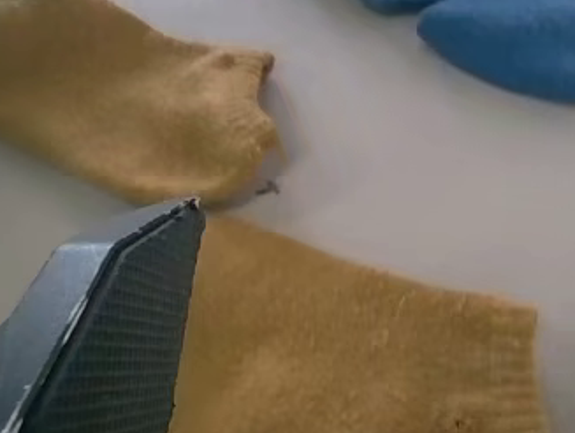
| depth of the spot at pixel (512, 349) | 18.2 cm |
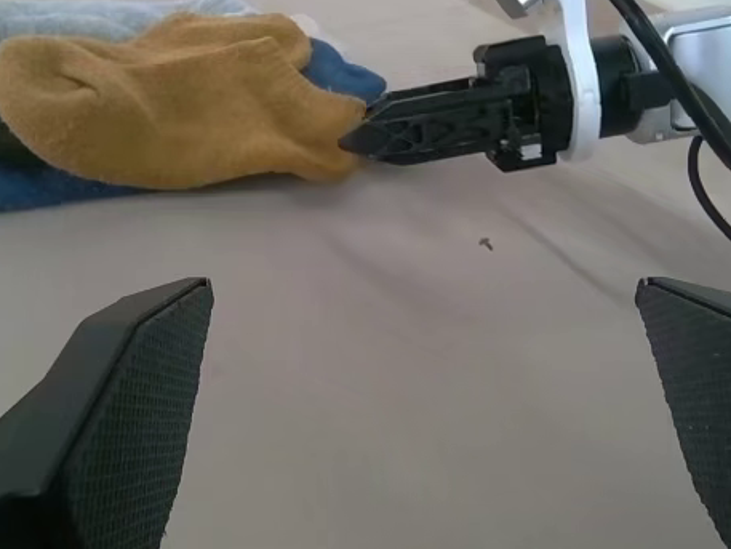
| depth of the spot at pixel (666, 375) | 9.8 cm |
